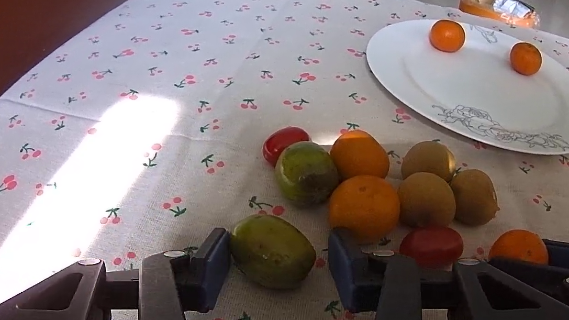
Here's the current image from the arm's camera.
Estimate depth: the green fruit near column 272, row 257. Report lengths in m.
0.147 m

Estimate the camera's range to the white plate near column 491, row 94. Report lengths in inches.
10.8 in

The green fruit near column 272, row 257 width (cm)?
3.5 cm

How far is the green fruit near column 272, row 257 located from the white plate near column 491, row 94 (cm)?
22.6 cm

